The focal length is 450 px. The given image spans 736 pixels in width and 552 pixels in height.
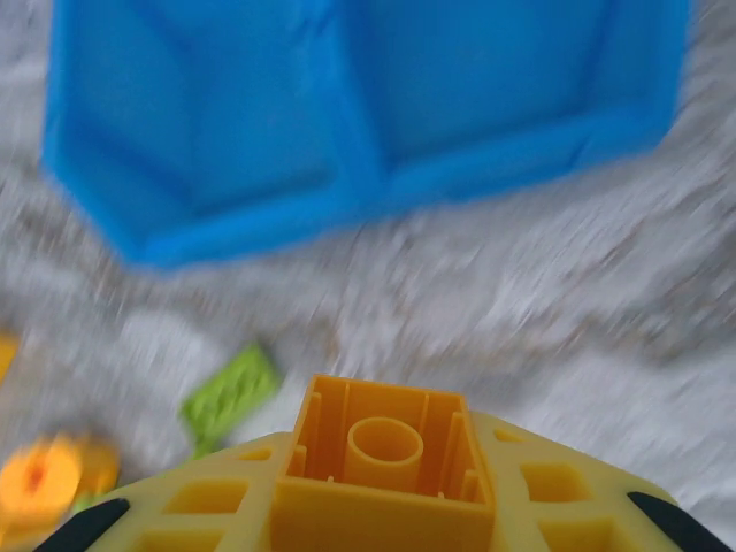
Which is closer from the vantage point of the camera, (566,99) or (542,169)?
(542,169)

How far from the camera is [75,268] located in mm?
350

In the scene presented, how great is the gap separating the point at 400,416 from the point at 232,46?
0.366 metres

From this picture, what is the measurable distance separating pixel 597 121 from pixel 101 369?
35.0 centimetres

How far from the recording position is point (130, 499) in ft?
0.207

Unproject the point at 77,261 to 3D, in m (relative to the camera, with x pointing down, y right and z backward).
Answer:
(-0.012, -0.230, -0.351)

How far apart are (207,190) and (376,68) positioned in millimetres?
152

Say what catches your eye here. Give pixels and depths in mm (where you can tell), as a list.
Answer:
- blue bin (380, 190): 239 mm
- orange brick (385, 454)

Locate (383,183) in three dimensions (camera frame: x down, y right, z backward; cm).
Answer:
(-4.9, 0.7, -23.7)

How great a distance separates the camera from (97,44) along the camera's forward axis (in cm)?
28.3

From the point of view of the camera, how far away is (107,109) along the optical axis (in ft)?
0.918

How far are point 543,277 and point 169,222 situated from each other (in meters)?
0.248

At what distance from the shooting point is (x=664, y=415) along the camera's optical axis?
0.744 feet

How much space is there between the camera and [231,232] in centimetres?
26.2

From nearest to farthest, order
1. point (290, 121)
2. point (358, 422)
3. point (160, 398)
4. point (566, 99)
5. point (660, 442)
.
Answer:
point (358, 422) < point (660, 442) < point (566, 99) < point (160, 398) < point (290, 121)

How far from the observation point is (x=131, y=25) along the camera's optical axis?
0.320m

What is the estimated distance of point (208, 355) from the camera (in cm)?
30.1

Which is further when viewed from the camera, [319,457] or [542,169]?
[542,169]
